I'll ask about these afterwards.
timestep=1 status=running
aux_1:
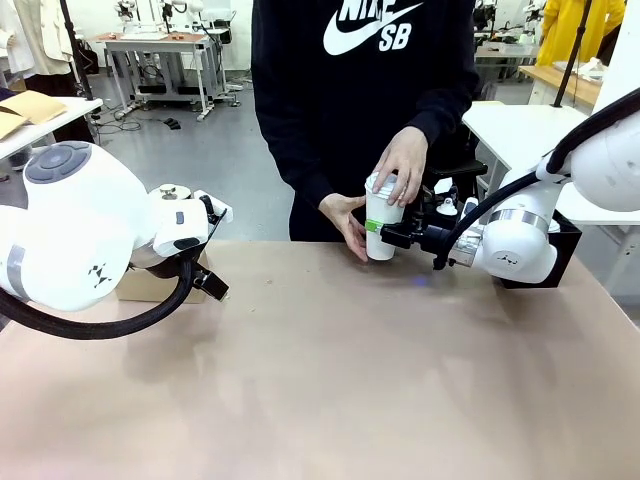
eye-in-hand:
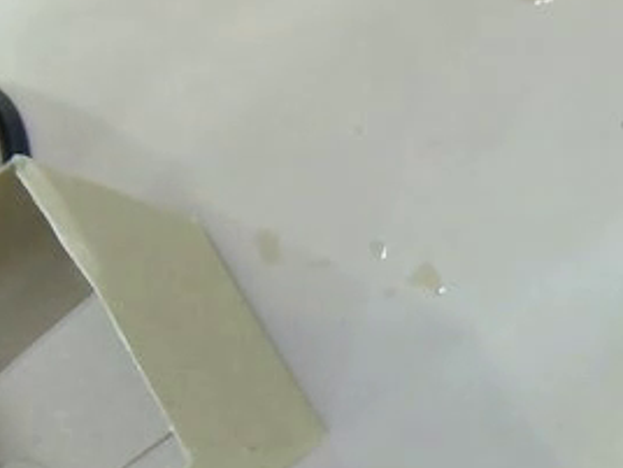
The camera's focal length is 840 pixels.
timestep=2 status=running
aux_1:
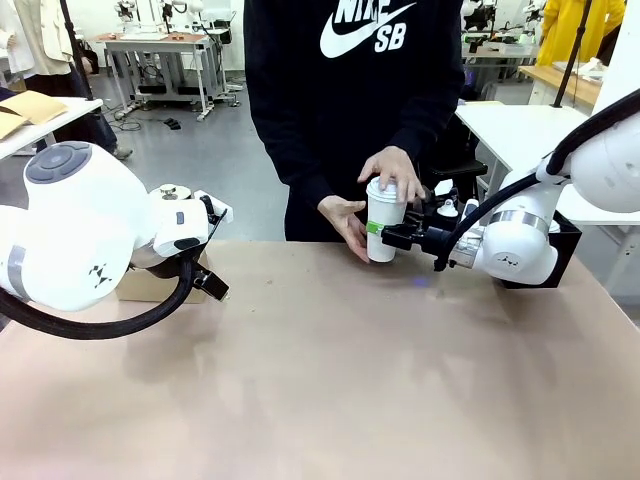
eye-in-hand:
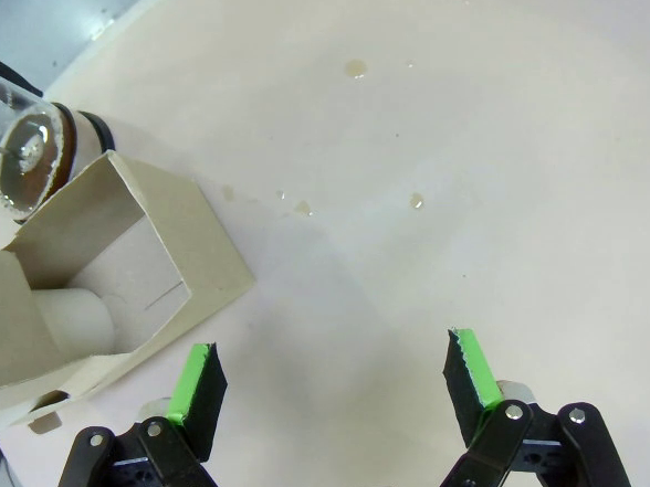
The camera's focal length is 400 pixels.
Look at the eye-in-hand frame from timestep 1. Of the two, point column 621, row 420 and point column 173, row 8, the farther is point column 173, row 8.
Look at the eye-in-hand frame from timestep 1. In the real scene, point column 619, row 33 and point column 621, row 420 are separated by 11.8 cm, point to point.
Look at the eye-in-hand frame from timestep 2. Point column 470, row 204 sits 23.5 cm from the camera.
